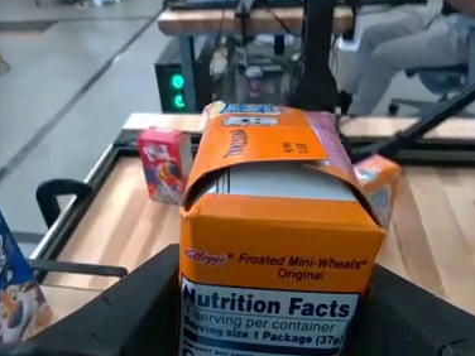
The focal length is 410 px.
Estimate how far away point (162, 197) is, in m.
0.701
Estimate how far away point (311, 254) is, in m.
0.075
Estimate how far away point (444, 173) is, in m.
0.721
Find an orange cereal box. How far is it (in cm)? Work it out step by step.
Location: (277, 253)
Endpoints: (179, 258), (372, 269)
Size in pixels = sqrt((372 - 179)**2 + (269 - 258)**2) = 193 px
True size ~ 3.7 cm
Depth = focal length * true size / size in pixels = 410 * 3.7 / 193 = 7.9 cm
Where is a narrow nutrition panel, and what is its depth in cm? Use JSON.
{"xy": [270, 316], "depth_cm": 8.1}
